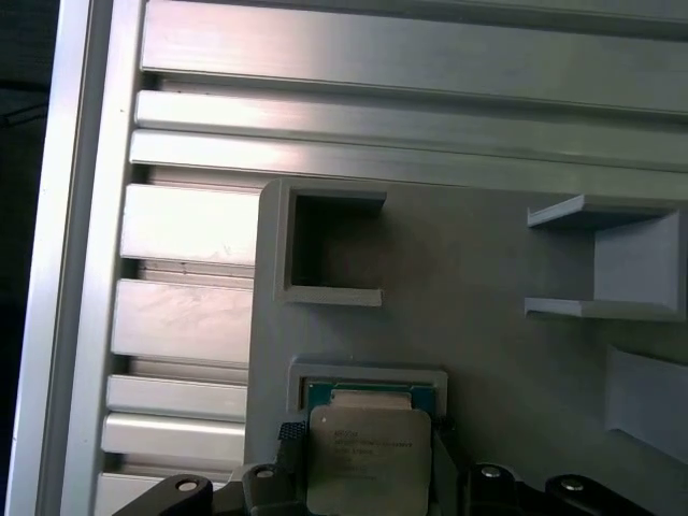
(1) How much distance separates the camera from pixel (28,155), in metres? Tell me briefly.
Solution: Roughly 1.041 m from the viewpoint.
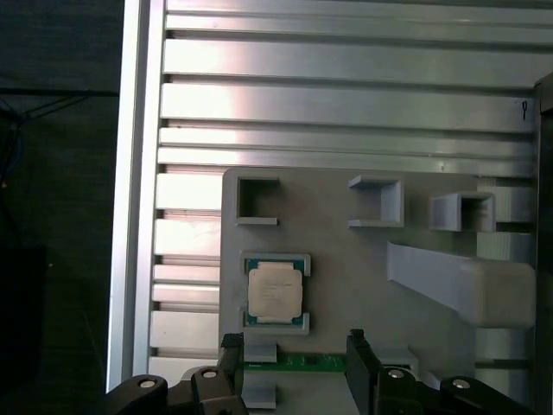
(2) How much distance separates the camera from pixel (78,34), in metres? Tell me briefly.
Solution: Roughly 1.184 m from the viewpoint.
